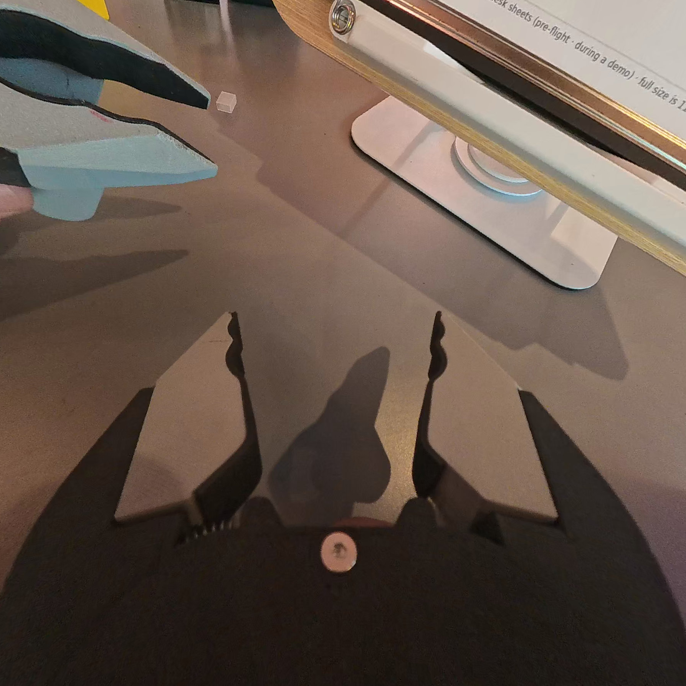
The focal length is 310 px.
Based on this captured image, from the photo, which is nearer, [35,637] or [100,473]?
[35,637]

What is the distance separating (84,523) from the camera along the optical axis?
0.06 metres

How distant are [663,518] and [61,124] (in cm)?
32.2

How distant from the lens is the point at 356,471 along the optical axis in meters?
0.15

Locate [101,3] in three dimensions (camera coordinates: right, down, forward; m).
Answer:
(-0.194, -0.272, 0.240)

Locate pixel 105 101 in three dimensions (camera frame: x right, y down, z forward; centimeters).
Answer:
(-17.2, -17.4, 21.7)

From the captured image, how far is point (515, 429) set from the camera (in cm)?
7.8

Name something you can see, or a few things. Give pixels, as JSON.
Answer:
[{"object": "tiny clear cube", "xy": [226, 101]}]

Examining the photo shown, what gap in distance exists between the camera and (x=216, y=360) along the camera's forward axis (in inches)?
3.86

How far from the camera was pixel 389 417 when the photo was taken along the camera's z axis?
16.7 centimetres

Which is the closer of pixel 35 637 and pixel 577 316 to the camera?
pixel 35 637

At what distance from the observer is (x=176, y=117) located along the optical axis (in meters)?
0.22

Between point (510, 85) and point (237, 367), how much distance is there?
167mm

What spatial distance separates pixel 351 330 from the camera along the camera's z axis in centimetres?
18.3

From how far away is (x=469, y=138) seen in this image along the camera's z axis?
0.16 meters

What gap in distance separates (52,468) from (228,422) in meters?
0.12

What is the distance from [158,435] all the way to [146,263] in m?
0.14

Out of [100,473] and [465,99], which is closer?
[100,473]
